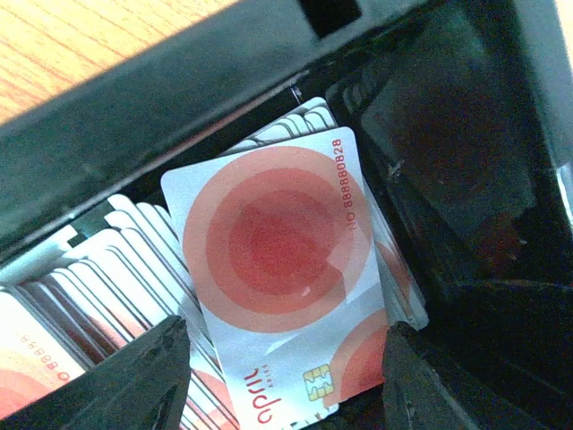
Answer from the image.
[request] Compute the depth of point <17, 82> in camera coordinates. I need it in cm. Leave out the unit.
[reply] 9.3
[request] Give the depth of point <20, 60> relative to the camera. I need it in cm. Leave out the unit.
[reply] 9.3
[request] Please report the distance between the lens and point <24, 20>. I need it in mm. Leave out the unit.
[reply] 92
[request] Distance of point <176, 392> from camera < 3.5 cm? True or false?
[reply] false
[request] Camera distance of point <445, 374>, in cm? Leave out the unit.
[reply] 6.3
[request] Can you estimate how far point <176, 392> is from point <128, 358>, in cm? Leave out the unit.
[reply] 2.6
